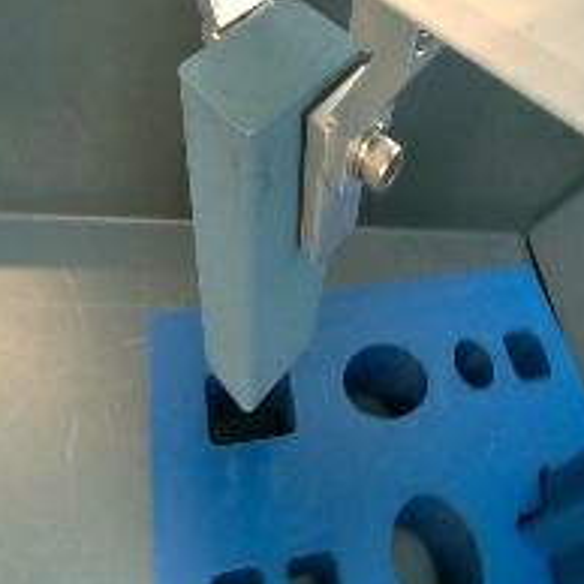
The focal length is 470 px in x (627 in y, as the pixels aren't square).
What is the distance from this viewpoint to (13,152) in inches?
11.45

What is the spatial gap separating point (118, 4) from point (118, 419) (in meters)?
0.18

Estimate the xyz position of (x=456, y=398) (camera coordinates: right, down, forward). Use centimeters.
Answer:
(8.5, 4.2, 24.8)

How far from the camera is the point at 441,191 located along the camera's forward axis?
34.3cm

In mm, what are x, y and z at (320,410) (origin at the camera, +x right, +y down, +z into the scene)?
(14, 44, 235)

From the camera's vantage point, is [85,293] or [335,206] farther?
[85,293]

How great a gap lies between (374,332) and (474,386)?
6.9 cm

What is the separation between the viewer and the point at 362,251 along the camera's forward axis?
343mm

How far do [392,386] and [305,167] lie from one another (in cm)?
17.7

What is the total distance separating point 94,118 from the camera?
28.7 centimetres

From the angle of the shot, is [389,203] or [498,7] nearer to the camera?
[498,7]

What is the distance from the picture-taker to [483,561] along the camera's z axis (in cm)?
21.6

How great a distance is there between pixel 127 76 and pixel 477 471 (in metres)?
0.25

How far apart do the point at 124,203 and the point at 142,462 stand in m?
0.14

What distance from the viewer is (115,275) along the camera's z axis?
0.30 meters

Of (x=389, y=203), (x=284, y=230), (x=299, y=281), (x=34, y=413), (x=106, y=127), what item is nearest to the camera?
(x=284, y=230)

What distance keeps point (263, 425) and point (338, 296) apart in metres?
0.07

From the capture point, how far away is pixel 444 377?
252 millimetres

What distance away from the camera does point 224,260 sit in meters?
0.14

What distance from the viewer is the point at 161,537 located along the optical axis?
199 mm

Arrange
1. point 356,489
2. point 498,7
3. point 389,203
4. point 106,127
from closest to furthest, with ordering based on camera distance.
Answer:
point 498,7 → point 356,489 → point 106,127 → point 389,203

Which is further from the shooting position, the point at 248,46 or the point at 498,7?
the point at 248,46

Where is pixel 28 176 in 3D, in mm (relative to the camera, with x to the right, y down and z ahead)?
(-175, -58, 301)
